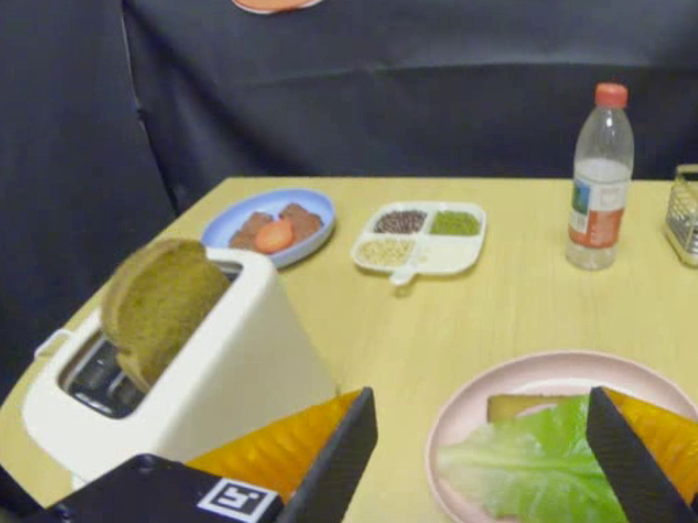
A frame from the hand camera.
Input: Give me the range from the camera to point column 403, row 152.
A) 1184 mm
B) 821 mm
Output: B
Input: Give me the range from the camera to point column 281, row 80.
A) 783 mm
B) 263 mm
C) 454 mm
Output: A
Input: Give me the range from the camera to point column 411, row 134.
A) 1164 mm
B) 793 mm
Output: B
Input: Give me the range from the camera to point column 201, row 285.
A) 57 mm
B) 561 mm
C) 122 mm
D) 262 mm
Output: D
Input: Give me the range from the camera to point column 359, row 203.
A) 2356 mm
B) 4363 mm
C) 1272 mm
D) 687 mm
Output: D
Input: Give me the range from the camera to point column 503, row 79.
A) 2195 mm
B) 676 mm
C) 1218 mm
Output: B
